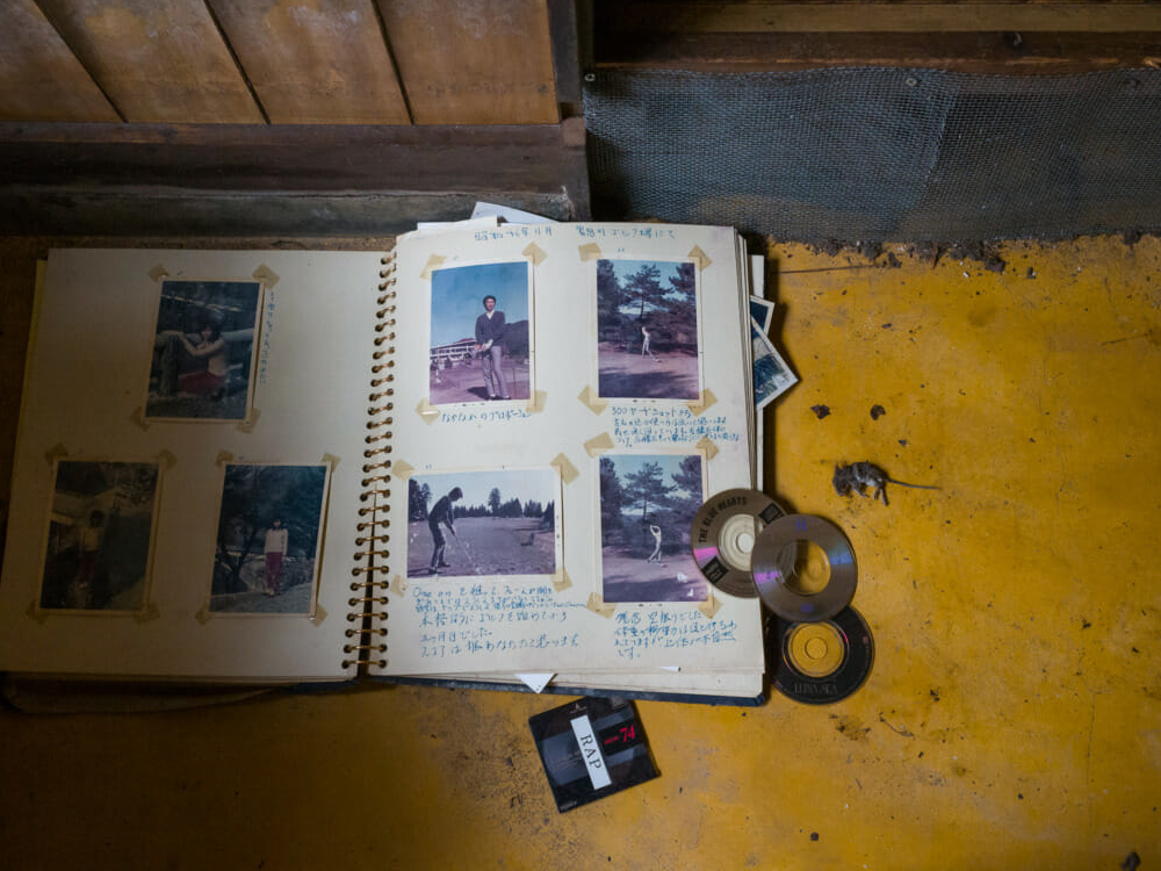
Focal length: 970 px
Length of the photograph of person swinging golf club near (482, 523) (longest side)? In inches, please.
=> Somewhere around 4.0 inches.
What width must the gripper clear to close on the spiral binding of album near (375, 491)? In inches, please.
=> I'd say 0.7 inches.
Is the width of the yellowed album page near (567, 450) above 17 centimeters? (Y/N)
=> Y
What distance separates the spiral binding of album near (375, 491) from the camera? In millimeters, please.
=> It's 684 millimeters away.
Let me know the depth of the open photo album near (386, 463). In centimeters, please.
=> Its depth is about 68.6 centimeters.
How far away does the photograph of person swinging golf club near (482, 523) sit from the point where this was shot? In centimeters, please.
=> It's roughly 67.2 centimeters from the lens.
